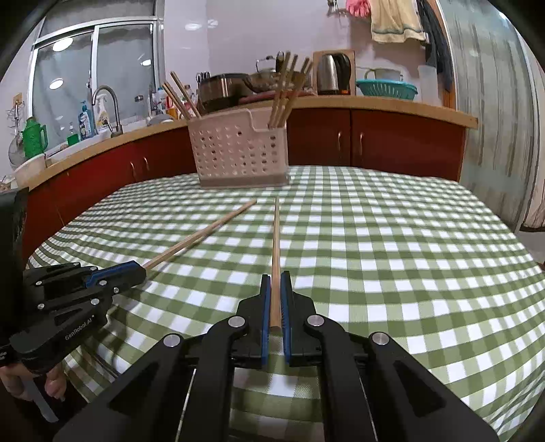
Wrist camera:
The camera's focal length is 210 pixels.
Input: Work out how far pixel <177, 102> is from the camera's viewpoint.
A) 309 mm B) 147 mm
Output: A
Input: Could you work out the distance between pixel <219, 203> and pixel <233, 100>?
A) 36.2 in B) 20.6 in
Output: A
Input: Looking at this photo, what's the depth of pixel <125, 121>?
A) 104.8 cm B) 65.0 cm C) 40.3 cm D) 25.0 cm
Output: A
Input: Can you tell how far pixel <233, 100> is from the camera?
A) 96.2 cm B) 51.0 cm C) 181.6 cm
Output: A
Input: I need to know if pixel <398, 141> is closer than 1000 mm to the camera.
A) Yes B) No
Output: A
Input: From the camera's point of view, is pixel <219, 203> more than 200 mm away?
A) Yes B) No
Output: A
